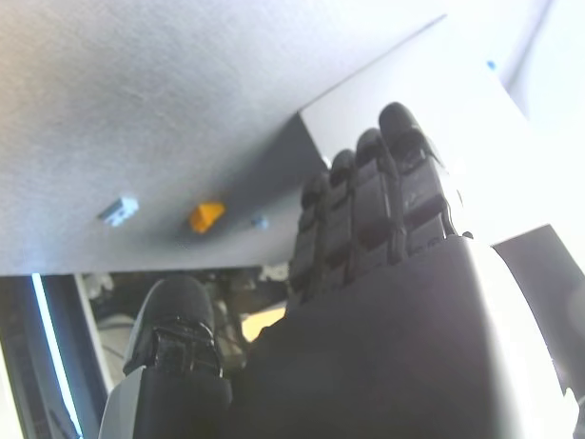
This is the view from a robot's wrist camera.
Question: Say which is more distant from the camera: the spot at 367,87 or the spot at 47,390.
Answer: The spot at 47,390.

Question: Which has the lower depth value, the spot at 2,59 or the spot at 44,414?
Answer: The spot at 2,59.

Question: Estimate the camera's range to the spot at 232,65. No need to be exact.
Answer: Around 21 centimetres.

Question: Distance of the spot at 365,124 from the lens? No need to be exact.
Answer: Around 25 centimetres.

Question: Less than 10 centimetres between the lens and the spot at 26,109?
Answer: No.

